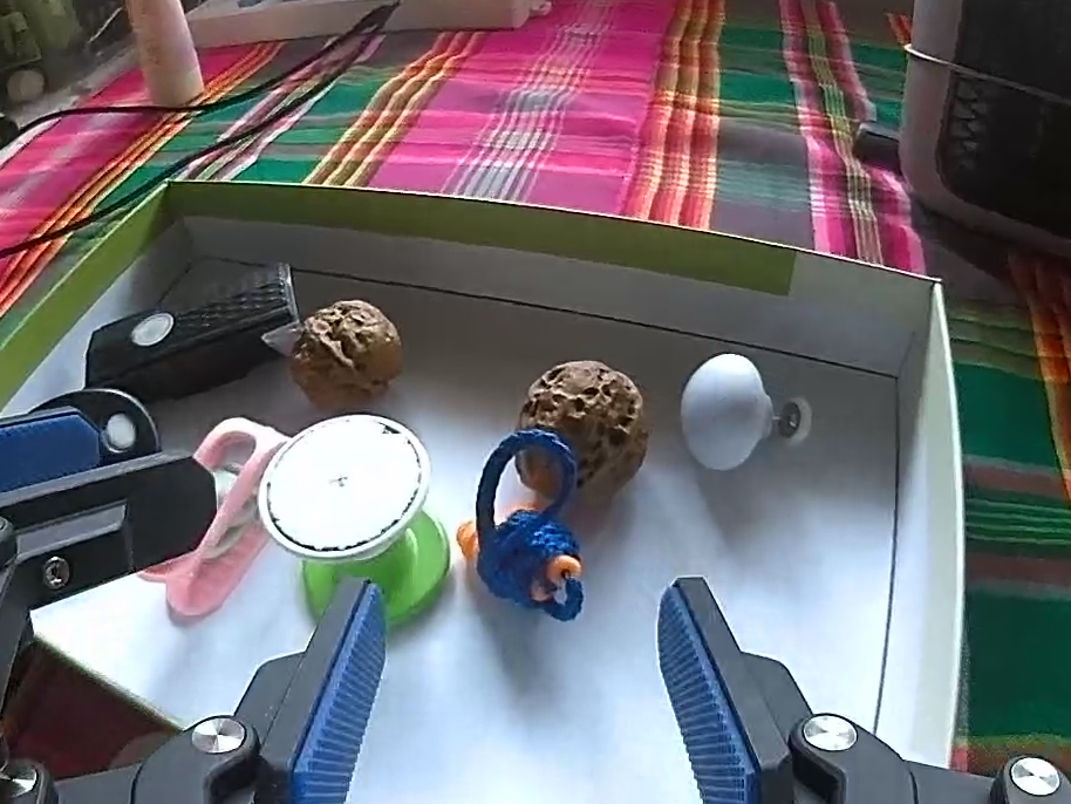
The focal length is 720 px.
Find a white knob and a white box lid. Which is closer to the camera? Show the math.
White knob: at (727, 394), depth ≈ 15.0 cm
White box lid: at (932, 520), depth ≈ 12.5 cm
Compare the depths: 12.5 < 15.0
Answer: white box lid
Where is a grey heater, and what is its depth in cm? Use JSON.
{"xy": [1066, 69], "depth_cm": 15.6}
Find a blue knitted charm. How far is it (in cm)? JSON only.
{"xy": [527, 538], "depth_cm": 13.8}
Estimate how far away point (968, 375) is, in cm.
17.9
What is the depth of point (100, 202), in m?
0.29
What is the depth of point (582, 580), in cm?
15.0
